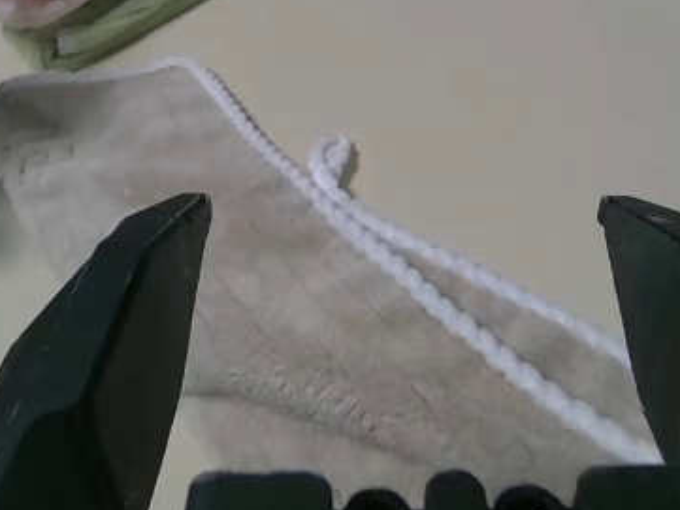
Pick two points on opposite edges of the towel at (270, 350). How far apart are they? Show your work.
Actual size ≈ 11.7 cm
Edge pixels: (200, 446), (371, 212)
Apparent size = √((371 − 200)² + (446 − 212)²) = 290 px
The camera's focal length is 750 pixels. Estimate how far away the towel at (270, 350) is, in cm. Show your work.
Distance from the camera = focal length × actual size ÷ apparent size = 750 × 11.7 ÷ 290 = 30.3 cm
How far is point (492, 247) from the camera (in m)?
0.286
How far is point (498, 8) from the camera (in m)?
0.413
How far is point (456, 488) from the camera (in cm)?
6.4
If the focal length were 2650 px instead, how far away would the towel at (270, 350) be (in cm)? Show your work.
Distance from the camera = focal length × actual size ÷ apparent size = 2650 × 11.7 ÷ 290 = 106.9 cm
